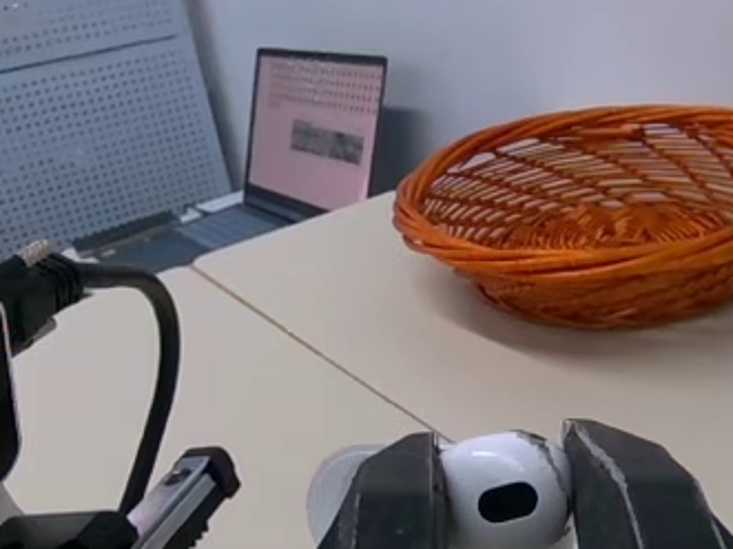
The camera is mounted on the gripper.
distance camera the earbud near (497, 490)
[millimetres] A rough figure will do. Approx. 92 millimetres
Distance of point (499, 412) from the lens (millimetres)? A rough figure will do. Approx. 437 millimetres
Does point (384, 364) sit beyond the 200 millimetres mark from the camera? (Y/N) Y
